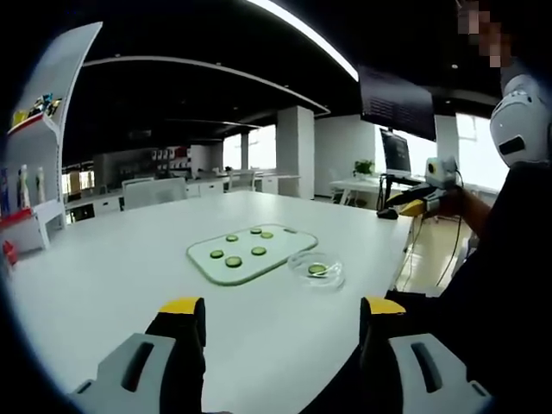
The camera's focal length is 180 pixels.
For this photo, is the spot at (166, 170) or the spot at (212, 272) closer to the camera?
=> spot at (212, 272)
I need to know which of the spot at (198, 217) and the spot at (358, 144) is farther from the camera.
=> spot at (358, 144)
What's the distance from my viewpoint to the spot at (288, 141)? In metres, please.
=> 4.39
Where along the depth axis is the spot at (265, 125), counting from the camera? In metres, please.
=> 5.62
Please report the distance between the lens and the spot at (202, 268). In metres, please.
=> 0.31
How much distance lies between the spot at (202, 268) and the spot at (198, 217), point to point? In metres, please.
=> 0.40
